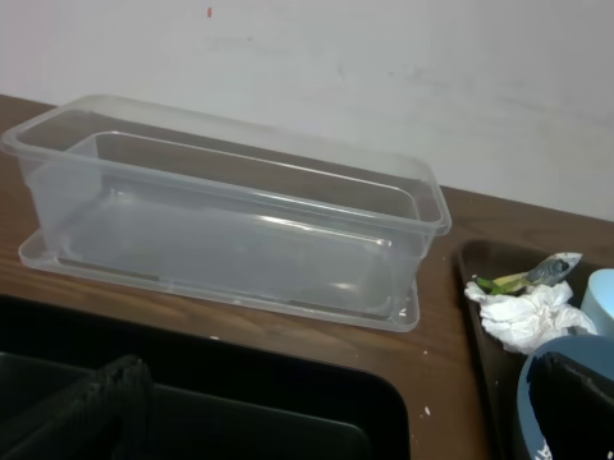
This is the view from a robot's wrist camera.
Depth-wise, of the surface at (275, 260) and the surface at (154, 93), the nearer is the surface at (275, 260).
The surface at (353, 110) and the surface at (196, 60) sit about 22 cm from each other.
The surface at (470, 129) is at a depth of 56 cm.
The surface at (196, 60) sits 57 cm from the camera.
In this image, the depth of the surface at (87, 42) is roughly 58 cm.
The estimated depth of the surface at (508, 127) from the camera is 55 cm.
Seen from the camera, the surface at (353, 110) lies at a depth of 57 cm.
